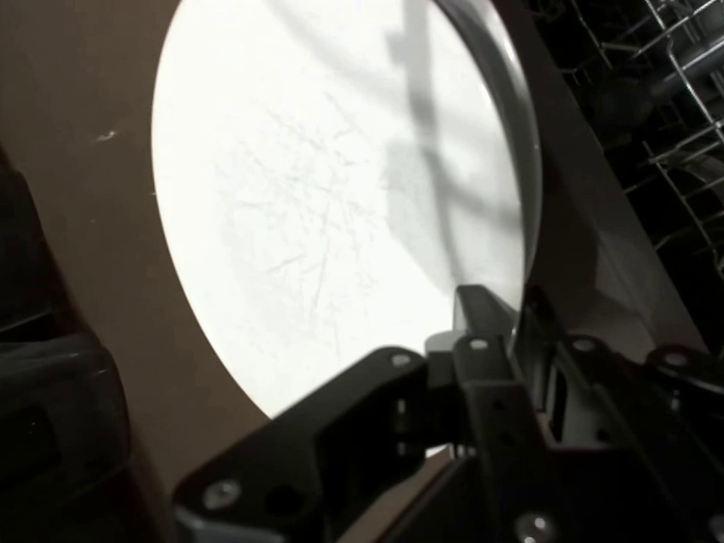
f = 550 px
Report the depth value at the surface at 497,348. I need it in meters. 0.126 m
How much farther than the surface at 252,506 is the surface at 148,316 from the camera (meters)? 0.364 m
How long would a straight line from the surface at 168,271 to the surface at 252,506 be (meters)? 0.346 m
